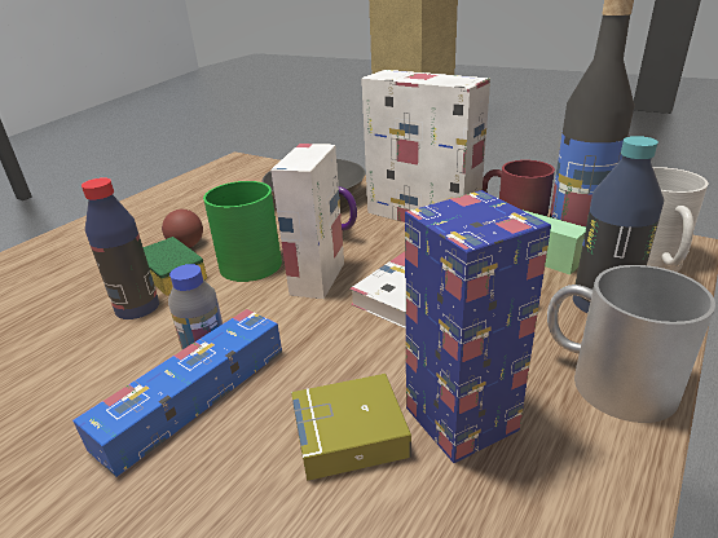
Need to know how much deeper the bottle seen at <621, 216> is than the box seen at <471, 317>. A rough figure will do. 17 cm
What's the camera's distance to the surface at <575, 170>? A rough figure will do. 67 cm
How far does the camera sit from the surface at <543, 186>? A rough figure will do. 71 cm
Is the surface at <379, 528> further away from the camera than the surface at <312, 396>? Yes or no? no
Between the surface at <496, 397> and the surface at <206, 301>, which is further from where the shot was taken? the surface at <206, 301>
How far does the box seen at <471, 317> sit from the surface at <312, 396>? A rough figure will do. 18 cm
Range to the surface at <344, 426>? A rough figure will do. 44 cm
